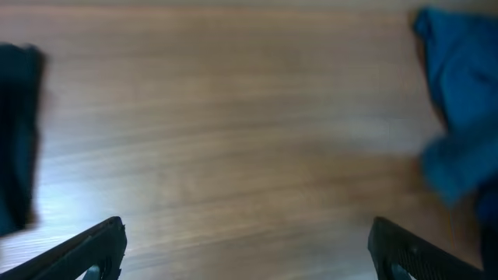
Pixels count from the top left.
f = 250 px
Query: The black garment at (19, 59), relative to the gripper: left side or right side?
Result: left
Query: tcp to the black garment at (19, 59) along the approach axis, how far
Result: Roughly 27.9 cm ahead of the tips.
